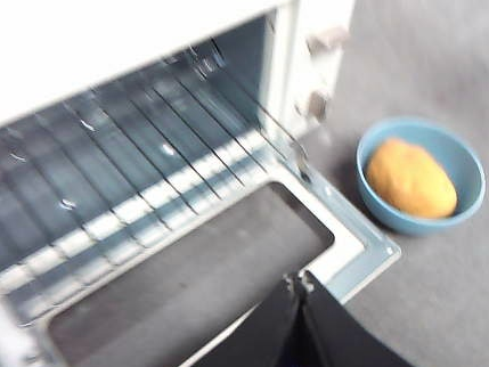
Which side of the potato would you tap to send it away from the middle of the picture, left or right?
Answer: left
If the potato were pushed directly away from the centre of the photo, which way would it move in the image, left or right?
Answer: right
